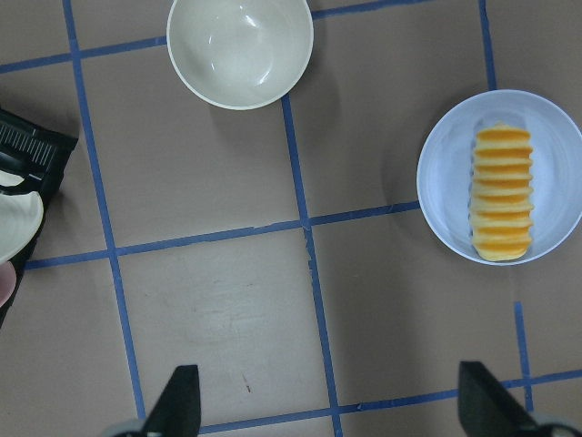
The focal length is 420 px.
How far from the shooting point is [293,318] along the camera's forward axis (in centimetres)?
51.9

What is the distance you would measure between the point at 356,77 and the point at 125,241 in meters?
0.340

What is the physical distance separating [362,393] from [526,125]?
380 millimetres

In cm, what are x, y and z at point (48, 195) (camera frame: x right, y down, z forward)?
(-28.8, -2.9, 49.6)

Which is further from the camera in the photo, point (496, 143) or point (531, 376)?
point (531, 376)

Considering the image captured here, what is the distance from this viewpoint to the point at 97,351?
525 mm

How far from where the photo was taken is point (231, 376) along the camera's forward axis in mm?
525

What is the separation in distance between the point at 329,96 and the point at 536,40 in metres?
0.253

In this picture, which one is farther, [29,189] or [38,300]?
[38,300]

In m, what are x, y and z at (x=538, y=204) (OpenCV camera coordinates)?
(0.295, -0.019, 0.507)

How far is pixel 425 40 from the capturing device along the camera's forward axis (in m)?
0.495

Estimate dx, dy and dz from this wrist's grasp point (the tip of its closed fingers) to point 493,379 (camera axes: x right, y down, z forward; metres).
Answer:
(0.049, -0.009, -0.031)

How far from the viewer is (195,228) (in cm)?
51.3

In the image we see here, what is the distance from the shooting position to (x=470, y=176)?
50.3 centimetres

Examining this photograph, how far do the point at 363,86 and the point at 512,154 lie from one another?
183mm

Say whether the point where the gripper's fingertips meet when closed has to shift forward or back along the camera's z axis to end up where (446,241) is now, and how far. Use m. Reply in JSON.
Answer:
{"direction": "forward", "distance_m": 0.321}

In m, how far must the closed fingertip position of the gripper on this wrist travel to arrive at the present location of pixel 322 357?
0.380

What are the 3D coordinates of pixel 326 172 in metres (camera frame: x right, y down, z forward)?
(0.040, -0.057, 0.507)

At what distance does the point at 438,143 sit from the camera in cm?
49.4

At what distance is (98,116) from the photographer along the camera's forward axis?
19.87 inches

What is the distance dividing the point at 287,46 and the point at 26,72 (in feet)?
1.030

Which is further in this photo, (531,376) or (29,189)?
(531,376)

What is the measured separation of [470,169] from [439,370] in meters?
0.249

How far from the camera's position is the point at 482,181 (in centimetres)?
47.7

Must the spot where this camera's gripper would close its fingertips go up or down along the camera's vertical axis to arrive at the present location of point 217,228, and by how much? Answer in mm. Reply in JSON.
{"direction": "up", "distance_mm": 47}
